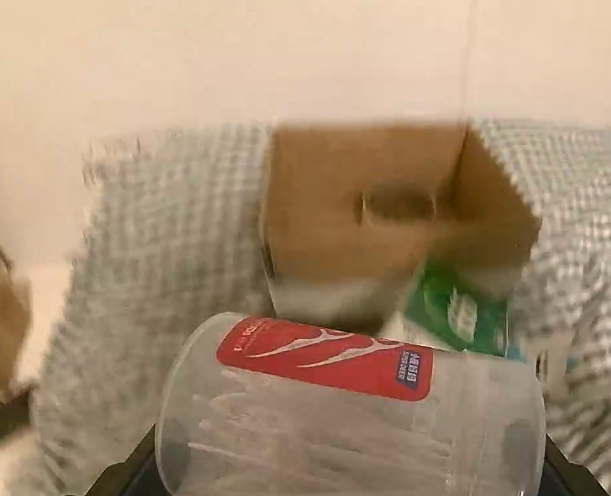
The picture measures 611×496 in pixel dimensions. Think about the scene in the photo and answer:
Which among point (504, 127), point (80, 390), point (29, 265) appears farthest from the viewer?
point (29, 265)

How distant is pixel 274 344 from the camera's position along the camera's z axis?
0.309 feet

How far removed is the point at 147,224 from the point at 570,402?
0.43 metres

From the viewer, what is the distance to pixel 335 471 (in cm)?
7.4

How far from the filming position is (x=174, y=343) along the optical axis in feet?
1.09

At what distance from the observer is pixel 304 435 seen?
0.257 feet

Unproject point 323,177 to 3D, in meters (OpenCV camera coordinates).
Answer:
(0.018, -0.076, 0.432)

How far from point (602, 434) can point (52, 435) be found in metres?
0.39

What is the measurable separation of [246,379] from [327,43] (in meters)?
0.50

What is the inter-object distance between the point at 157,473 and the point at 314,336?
2.07 inches

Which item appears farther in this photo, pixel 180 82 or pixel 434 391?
pixel 180 82

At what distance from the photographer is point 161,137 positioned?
0.53 m

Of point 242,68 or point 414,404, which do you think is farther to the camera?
point 242,68

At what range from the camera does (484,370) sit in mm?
85

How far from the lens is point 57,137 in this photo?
52.2cm

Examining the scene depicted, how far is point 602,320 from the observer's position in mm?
287

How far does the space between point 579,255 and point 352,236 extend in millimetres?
283

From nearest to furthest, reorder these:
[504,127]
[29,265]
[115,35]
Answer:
[115,35] → [504,127] → [29,265]

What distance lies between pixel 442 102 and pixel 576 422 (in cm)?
47.4

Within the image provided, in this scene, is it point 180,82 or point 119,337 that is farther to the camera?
point 180,82

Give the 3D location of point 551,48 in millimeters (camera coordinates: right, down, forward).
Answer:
(356, -322, 482)

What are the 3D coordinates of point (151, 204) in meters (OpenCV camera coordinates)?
(-0.172, -0.052, 0.432)

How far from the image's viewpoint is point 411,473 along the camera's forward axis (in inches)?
2.76
